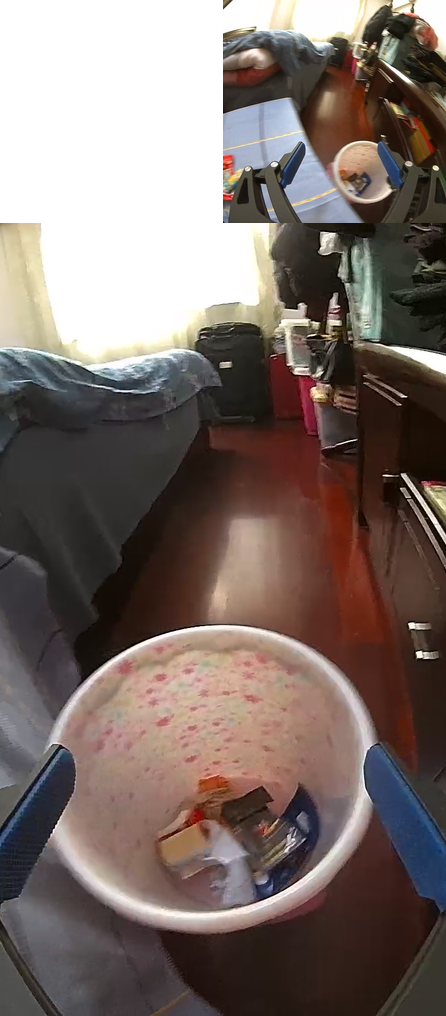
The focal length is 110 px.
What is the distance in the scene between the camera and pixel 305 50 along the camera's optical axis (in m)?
0.524

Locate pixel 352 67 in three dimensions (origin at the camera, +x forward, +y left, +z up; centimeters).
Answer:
(223.8, -40.0, 101.6)

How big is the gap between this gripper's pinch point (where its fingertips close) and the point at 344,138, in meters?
0.806

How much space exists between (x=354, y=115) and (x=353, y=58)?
1.750 metres

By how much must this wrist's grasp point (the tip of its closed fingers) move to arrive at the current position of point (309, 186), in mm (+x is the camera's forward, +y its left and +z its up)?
(26, 59, -100)

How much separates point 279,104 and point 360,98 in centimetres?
132.3

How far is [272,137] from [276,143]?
2.1 centimetres

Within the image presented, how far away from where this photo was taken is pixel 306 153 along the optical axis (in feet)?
0.690

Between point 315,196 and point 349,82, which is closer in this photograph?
point 315,196

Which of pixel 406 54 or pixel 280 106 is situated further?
pixel 406 54

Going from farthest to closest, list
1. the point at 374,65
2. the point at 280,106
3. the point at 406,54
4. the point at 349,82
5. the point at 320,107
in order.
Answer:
1. the point at 349,82
2. the point at 374,65
3. the point at 320,107
4. the point at 406,54
5. the point at 280,106

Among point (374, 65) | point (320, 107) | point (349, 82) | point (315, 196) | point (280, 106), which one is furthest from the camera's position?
point (349, 82)

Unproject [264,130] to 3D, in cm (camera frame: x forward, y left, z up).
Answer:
(22.7, 18.5, -4.8)

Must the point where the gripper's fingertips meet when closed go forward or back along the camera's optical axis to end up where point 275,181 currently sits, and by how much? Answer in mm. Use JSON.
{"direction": "back", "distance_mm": 79}

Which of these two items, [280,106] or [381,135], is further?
[381,135]

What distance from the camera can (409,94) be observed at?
0.500m

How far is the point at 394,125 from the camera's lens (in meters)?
0.618

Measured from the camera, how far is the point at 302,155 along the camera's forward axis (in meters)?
0.101

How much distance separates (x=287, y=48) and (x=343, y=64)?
2399 mm

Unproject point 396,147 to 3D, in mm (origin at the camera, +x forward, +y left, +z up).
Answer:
(534, -375, -215)

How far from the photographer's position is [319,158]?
0.720m

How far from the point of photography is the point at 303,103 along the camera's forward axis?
2.824 ft

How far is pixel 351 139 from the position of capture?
908mm

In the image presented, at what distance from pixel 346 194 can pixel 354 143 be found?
7.06 inches

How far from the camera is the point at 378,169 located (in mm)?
364

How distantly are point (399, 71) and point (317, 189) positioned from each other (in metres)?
0.827

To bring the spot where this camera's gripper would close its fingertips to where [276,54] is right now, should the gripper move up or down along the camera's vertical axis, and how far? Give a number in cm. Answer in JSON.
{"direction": "up", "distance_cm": 25.4}
